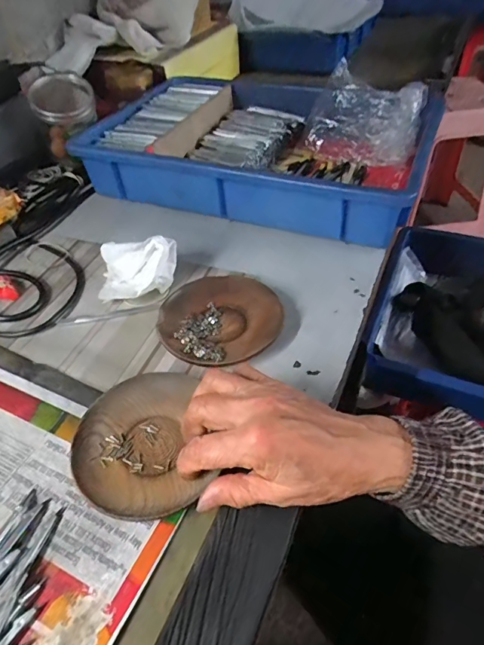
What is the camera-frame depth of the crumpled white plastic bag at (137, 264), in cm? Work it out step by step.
Edge pixels: (100, 254), (176, 254)
Real size across the line of sight: about 8.0 cm
Size in the image = 176 - 100 = 76 px
Focal length: about 440 px
Distance from the camera = focal length * real size / size in the image = 440 * 8.0 / 76 = 46.3 cm
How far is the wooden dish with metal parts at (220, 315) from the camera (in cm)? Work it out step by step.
Edge pixels: (157, 320), (283, 320)
Real size across the line of sight: about 12.0 cm
Size in the image = 283 - 157 = 126 px
Distance from the camera = focal length * real size / size in the image = 440 * 12.0 / 126 = 41.9 cm
